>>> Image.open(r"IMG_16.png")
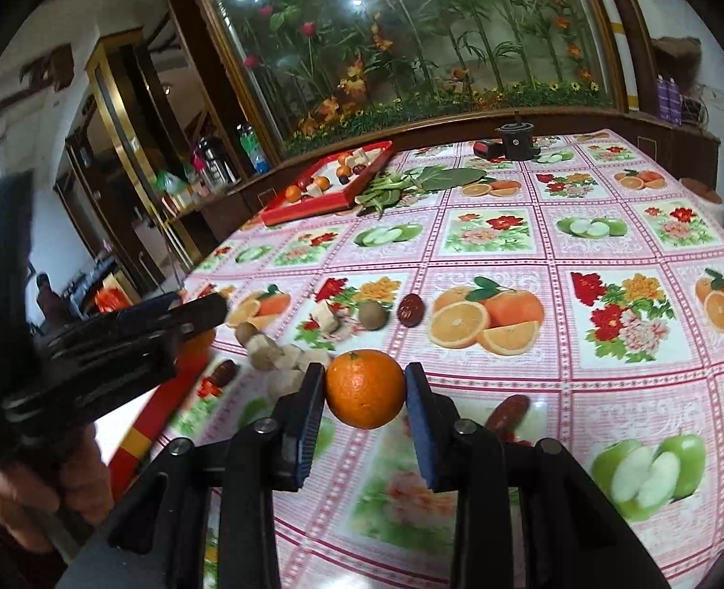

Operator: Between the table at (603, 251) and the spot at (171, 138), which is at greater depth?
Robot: spot at (171, 138)
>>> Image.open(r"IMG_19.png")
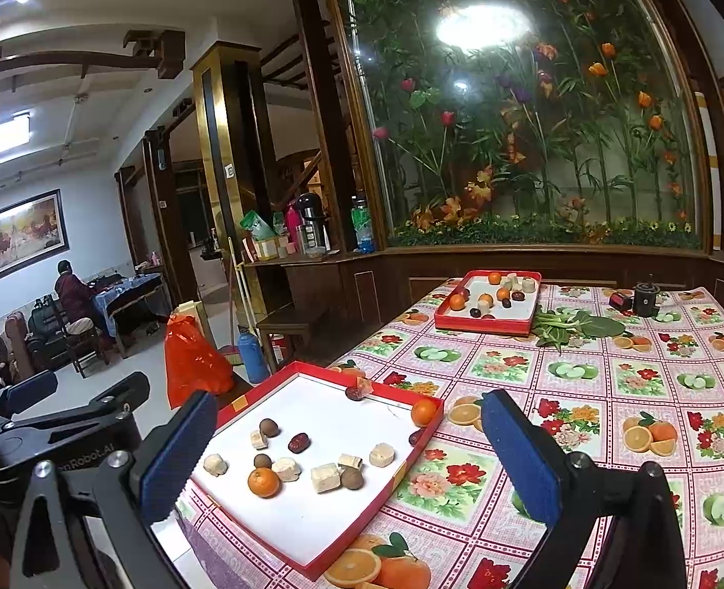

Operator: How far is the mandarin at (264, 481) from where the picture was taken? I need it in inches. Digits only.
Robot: 10.5
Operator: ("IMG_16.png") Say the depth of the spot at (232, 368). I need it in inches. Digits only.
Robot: 9.6
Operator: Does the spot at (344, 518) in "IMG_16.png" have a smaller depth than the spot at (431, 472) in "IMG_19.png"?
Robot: yes
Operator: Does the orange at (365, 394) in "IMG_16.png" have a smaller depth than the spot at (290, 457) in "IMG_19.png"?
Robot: yes
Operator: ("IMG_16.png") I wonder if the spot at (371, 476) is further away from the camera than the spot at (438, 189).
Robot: no
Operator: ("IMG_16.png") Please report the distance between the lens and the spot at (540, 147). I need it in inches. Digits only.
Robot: 17.1
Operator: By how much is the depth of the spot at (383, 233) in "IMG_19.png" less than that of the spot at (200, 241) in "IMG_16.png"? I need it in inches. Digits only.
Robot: 13.1
